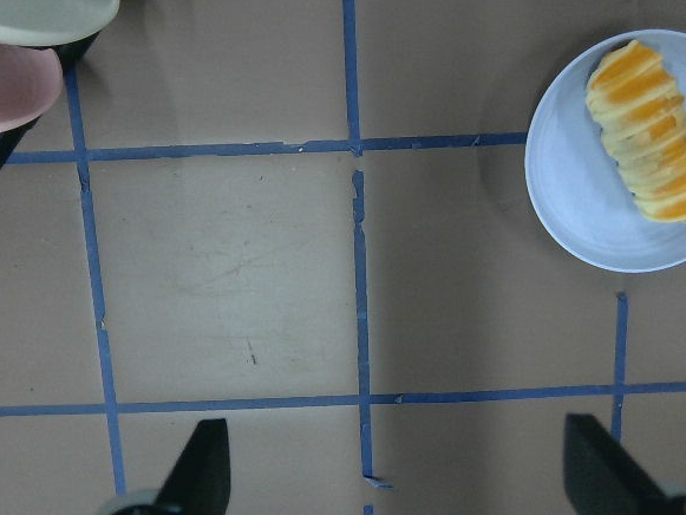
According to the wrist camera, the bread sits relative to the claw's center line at 0.13 m up.
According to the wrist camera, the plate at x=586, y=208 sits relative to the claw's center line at 0.04 m up.
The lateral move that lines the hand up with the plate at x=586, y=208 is 0.19 m to the right.
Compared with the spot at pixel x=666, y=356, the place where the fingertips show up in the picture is lower.
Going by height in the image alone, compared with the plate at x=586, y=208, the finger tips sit lower.
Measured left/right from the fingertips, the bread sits 0.21 m to the right.
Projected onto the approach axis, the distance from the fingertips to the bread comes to 0.29 m.
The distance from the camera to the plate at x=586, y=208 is 0.48 m.
